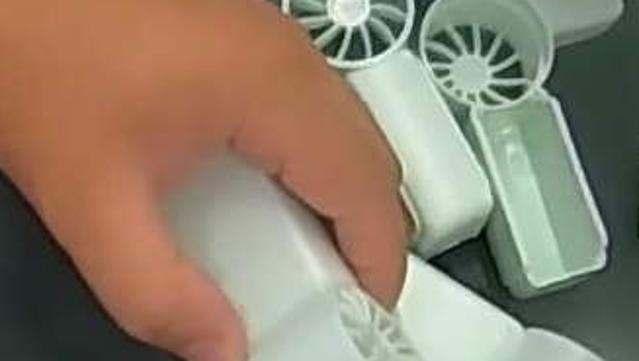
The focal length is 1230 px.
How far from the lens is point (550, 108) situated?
1.178 feet

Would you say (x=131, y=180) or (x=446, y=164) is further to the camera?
(x=446, y=164)

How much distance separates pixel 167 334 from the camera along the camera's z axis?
0.302m

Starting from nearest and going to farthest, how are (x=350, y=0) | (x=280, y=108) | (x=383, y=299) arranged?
(x=280, y=108)
(x=383, y=299)
(x=350, y=0)

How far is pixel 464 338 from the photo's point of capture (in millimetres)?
348

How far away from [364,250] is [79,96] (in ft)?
0.269

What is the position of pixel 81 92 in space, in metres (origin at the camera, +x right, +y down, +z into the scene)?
(-0.056, -0.021, 0.295)

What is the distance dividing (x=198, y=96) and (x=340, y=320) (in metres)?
0.064

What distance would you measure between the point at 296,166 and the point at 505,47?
119 millimetres

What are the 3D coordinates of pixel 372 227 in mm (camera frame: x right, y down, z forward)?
(14, 12, 319)

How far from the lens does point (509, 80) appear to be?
0.395m

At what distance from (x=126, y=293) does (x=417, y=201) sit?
0.090 m

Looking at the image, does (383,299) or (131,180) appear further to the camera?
(383,299)

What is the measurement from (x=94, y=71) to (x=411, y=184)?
0.098m

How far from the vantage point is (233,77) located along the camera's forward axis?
11.43 inches

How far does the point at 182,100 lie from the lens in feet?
0.956

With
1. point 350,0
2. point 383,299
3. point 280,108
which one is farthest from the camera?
point 350,0

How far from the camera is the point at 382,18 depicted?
0.366 meters

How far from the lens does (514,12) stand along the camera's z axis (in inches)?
15.16

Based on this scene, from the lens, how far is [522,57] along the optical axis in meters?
0.395

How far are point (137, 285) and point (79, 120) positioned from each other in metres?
0.042

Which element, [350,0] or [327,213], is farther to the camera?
[350,0]

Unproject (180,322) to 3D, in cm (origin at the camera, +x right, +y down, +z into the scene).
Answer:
(-3.3, 3.4, 30.0)
